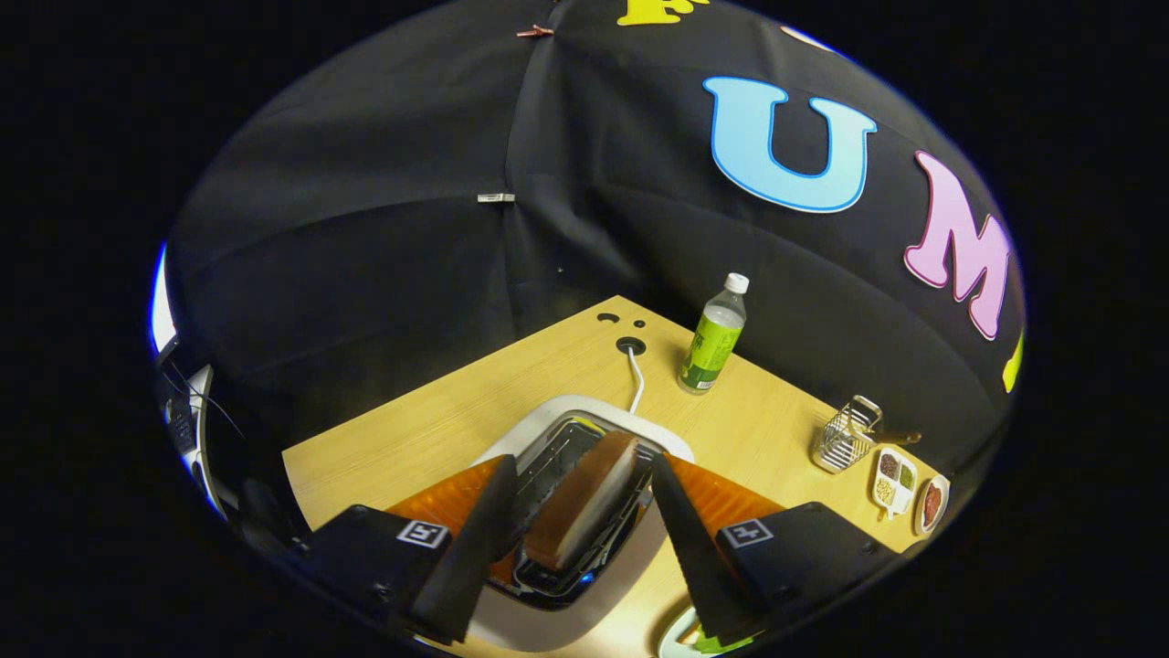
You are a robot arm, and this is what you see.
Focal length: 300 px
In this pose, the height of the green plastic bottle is 0.21 m.
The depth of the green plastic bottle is 0.37 m.
